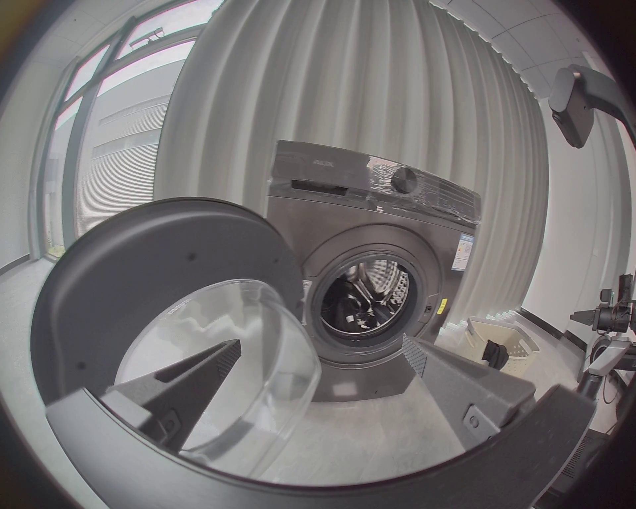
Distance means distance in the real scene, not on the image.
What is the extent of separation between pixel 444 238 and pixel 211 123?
981mm

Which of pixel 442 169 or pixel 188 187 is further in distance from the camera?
pixel 442 169

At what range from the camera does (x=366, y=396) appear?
0.546 meters

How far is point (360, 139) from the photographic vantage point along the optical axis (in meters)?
0.765

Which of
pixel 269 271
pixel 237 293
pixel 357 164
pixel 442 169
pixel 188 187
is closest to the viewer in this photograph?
pixel 237 293

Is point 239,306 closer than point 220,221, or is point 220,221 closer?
point 220,221

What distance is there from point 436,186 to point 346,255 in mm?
287

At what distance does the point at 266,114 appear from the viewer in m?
0.606

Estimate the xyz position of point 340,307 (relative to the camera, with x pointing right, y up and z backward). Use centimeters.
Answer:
(8.0, -18.5, -57.7)

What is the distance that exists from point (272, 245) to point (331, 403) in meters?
0.681

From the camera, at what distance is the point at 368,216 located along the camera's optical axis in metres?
0.366

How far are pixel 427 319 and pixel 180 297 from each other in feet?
1.980

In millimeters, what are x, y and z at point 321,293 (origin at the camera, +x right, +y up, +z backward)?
(9, -96, -415)

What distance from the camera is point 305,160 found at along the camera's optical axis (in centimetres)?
32.6

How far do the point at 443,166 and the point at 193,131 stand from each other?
126.2 cm

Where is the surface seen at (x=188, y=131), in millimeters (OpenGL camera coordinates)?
(-591, 560, -563)

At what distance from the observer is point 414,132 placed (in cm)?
69.0

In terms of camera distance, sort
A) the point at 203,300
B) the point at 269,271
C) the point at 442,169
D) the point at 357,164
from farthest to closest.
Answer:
the point at 442,169 → the point at 357,164 → the point at 269,271 → the point at 203,300

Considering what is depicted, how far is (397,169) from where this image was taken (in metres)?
0.337

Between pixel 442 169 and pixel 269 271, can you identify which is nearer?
pixel 269 271

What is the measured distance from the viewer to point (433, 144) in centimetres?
74.8

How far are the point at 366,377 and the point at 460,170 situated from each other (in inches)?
47.65

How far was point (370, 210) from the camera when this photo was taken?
14.24 inches
